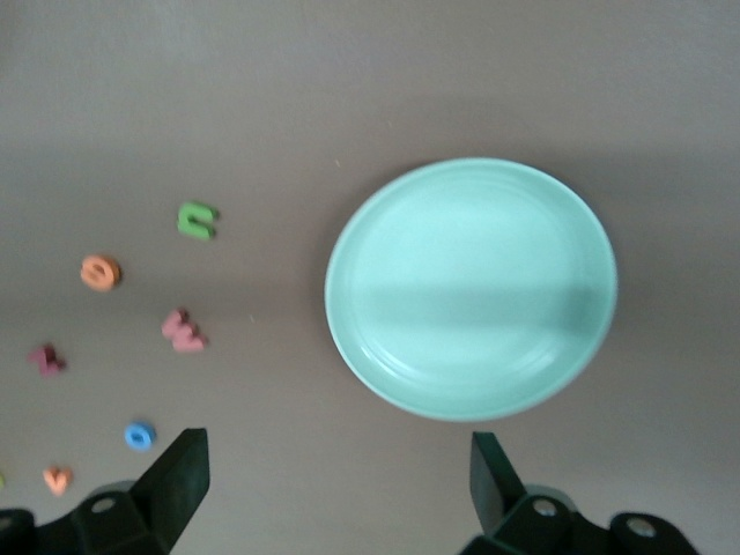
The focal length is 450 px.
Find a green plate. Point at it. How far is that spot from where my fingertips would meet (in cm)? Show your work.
Where the fingertips would meet: pixel (343, 442), depth ≈ 16.4 cm
Green plate: pixel (471, 291), depth ≈ 32.9 cm
Forward = object depth - fingertip depth = 32.9 - 16.4 = 16.5 cm
Right of the fingertips ≈ 8.3 cm
Down from the fingertips ≈ -5.0 cm
Total distance = sqrt(forward^2 + right^2 + down^2) = sqrt(16.5^2 + 8.3^2 + (-5.0)^2) = 19.1 cm
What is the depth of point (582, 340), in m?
0.323
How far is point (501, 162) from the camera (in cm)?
27.3
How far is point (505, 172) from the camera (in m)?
0.282
